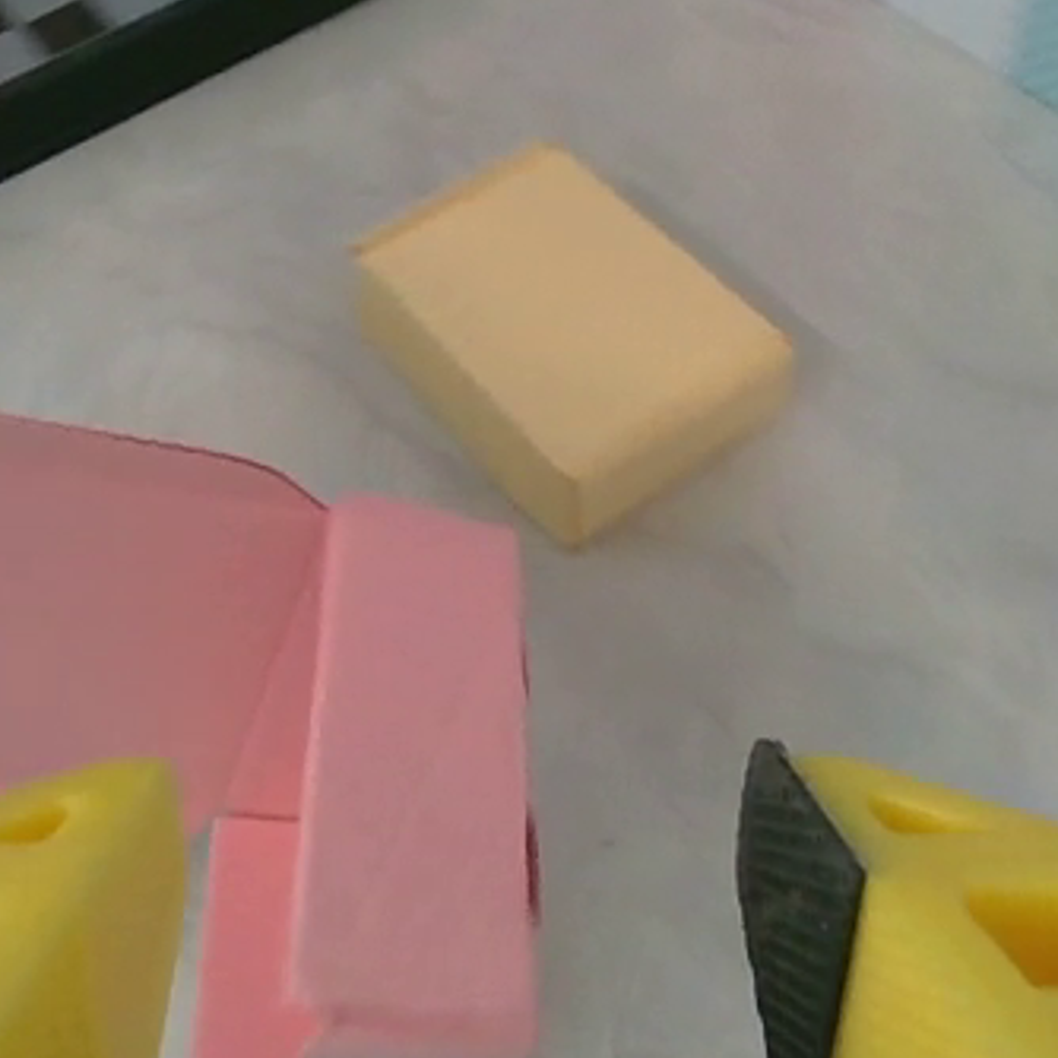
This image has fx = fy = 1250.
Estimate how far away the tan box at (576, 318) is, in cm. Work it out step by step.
Real span ≈ 11.6 cm
Edges: (451, 432), (667, 236)
Span in the image = √((667 - 451)² + (432 - 236)²) = 292 px
Distance = focal length × real span / span in the image = 1250 × 11.6 / 292 = 49.7 cm
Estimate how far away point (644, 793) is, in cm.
40.1
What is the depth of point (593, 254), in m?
0.497
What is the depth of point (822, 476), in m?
0.469
